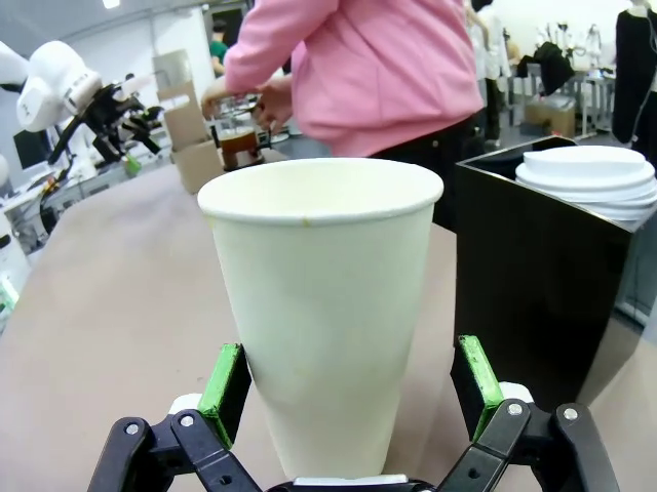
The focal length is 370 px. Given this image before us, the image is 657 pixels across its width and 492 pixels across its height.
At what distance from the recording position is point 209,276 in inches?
16.56

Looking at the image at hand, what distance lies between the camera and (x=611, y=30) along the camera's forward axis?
3097mm

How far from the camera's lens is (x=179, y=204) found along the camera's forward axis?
2.215 ft

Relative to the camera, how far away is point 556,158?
6.65 inches

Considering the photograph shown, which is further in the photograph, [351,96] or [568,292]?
[351,96]

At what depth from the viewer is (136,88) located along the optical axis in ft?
1.877

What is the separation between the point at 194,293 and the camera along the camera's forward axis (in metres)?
0.393

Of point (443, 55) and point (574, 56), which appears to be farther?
point (574, 56)

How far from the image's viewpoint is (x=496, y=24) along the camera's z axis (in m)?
2.790

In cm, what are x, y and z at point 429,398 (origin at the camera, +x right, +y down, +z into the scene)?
(6.7, 9.6, 22.9)

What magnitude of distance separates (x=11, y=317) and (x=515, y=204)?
2.096 ft

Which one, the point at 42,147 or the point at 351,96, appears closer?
the point at 351,96

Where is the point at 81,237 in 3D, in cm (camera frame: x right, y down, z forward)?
(-50.1, -3.4, 64.3)

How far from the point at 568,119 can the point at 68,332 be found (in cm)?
481.2

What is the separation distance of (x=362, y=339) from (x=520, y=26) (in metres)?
6.100

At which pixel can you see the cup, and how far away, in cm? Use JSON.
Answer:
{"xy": [323, 297], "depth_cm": 10.1}

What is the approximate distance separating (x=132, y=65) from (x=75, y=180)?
14.886ft

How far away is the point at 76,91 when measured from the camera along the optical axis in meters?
0.507
